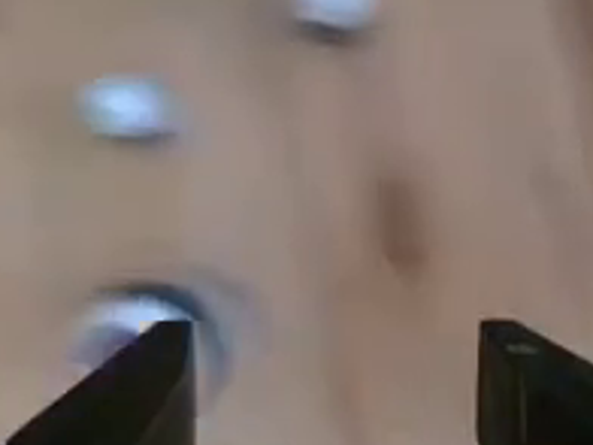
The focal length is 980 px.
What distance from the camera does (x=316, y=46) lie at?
1.039 ft

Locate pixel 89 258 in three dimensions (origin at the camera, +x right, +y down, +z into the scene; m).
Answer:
(-0.068, 0.012, 0.320)

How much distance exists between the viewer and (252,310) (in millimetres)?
317

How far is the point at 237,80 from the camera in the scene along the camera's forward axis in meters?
0.318

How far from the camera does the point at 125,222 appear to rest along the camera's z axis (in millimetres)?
319

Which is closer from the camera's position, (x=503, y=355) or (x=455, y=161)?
(x=503, y=355)

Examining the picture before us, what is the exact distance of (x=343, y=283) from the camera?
31.5 centimetres

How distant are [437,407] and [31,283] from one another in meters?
0.137

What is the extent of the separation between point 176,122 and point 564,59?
0.125 metres

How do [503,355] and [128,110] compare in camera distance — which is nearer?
[503,355]

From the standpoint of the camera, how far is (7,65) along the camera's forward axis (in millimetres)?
323

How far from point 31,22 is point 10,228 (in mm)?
69

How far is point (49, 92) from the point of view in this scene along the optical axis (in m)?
0.322

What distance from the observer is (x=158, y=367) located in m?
0.091

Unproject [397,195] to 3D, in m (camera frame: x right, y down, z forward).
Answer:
(0.032, -0.009, 0.314)

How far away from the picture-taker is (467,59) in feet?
1.031

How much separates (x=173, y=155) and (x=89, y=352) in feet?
0.230

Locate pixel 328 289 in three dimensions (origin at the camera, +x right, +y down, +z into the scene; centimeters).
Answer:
(1.0, 2.1, 31.5)

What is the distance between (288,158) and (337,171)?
0.053ft
